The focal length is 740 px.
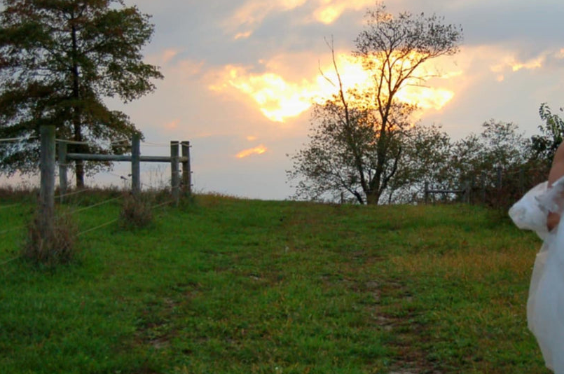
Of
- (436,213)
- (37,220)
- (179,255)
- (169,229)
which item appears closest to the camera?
(37,220)

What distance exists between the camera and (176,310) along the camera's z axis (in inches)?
333

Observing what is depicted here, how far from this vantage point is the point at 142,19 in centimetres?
2894

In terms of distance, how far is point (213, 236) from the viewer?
598 inches

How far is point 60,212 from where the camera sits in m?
10.5

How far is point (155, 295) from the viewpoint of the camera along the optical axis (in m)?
9.26

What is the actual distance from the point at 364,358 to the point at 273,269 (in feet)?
15.3

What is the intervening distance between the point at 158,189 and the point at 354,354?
37.4 feet

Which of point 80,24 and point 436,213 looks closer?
point 436,213

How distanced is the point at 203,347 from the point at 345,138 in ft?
105

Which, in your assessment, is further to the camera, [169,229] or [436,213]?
[436,213]

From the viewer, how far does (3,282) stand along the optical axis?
9.05m

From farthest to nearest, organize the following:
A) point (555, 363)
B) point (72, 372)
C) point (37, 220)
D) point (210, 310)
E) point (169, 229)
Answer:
point (169, 229), point (37, 220), point (210, 310), point (72, 372), point (555, 363)

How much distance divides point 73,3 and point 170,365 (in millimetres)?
23991

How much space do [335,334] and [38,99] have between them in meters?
22.8

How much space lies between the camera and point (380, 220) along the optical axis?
19.3m

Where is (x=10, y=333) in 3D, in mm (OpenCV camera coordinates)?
(-2520, 1358, 7184)

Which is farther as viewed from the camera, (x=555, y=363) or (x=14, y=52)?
(x=14, y=52)

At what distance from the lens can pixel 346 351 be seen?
671 cm

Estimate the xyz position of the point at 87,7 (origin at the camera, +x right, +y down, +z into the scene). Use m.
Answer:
(-7.28, -6.74, 28.18)

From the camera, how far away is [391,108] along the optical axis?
3873cm

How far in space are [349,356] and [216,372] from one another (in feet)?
4.00

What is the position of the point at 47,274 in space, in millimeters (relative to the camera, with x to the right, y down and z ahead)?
(-2934, 1089, 9606)
